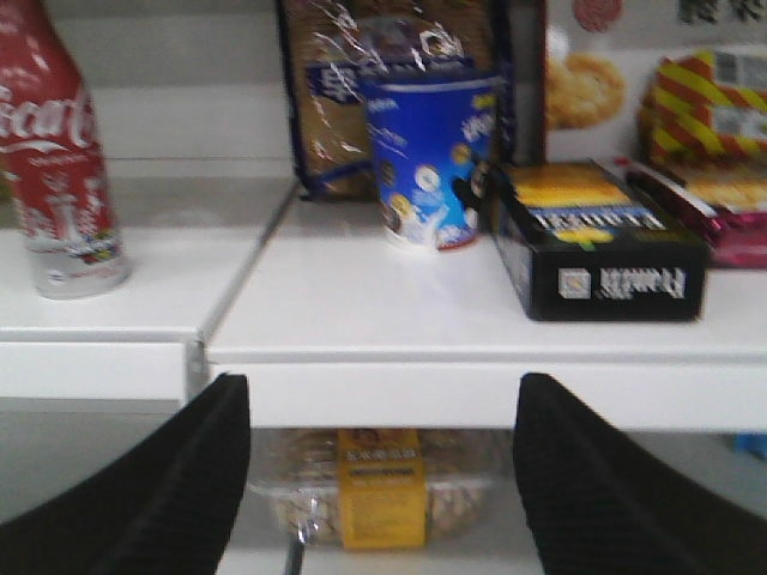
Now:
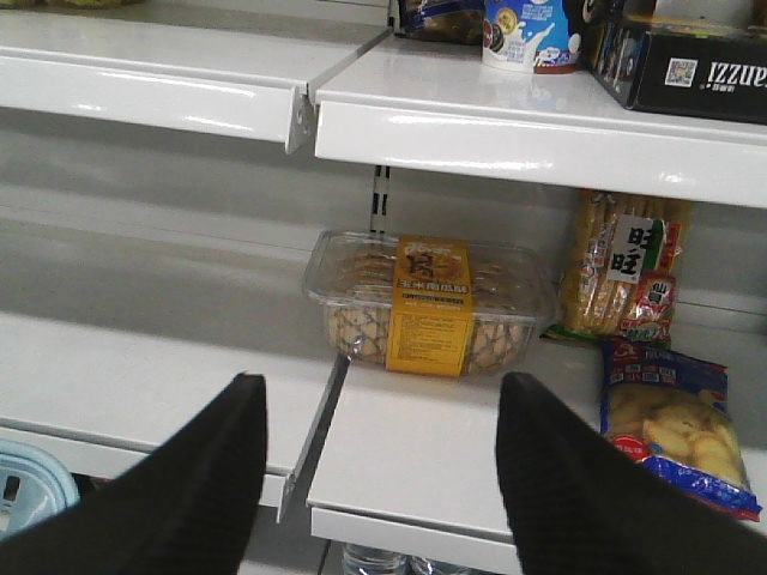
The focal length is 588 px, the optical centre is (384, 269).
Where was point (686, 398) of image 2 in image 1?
hidden
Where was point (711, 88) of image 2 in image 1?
[608, 294]
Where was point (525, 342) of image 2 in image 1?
[485, 499]
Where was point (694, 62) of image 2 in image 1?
[586, 274]
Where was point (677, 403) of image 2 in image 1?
hidden
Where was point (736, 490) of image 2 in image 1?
out of view
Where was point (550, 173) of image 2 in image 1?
[458, 413]
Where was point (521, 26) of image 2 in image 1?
[417, 212]
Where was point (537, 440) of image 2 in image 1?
on the gripper
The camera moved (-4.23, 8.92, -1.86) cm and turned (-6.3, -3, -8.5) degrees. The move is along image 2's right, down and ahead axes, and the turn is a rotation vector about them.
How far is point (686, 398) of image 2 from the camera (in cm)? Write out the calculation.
Match in image 1: hidden, so can't triangulate
Estimated depth: about 52.7 cm
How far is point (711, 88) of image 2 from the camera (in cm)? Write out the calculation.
Match in image 1: (608, 294)
Lens distortion: small
With the camera's turn undone = (608, 294) rotated by (6.3, 3, 8.5) degrees = (642, 265)
Shift in y = 265 - 88 = 177 px
Pixels from centre = 265 - 269 = -4 px
Depth = (focal length * move down - pixels from centre * move ahead) / shift = (588 * 8.92 - (-4) * (-1.86)) / 177 = (5244.96 - 7.44) / 177 = 5237.52 / 177 = 29.6 cm
